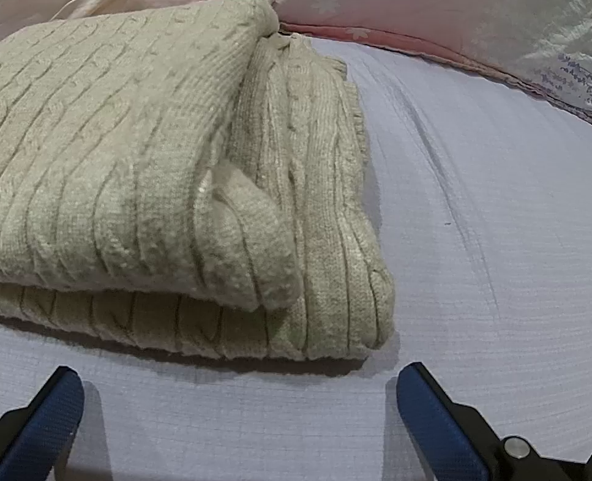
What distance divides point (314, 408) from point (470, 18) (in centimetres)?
36.9

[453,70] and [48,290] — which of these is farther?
[453,70]

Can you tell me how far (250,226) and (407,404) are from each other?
0.066 m

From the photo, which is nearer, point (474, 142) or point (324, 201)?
point (324, 201)

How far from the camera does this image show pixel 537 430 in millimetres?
100

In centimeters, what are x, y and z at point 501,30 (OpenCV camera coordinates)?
(21.4, -21.3, 29.6)

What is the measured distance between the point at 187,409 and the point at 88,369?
35 millimetres

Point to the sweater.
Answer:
(97, 186)

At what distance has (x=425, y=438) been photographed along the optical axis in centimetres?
8.5

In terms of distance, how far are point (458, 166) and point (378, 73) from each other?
101 mm

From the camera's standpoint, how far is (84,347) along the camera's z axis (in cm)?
10.4

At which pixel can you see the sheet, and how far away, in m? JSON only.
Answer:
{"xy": [519, 265], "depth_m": 0.146}

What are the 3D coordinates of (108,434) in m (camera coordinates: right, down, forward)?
(-0.053, 0.055, 0.088)

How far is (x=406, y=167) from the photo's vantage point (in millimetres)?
178

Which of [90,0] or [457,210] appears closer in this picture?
[457,210]

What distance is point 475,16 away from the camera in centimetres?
29.1

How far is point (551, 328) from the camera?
0.127 m

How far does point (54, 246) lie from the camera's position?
0.082 m

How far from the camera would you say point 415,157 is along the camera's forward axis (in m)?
0.184
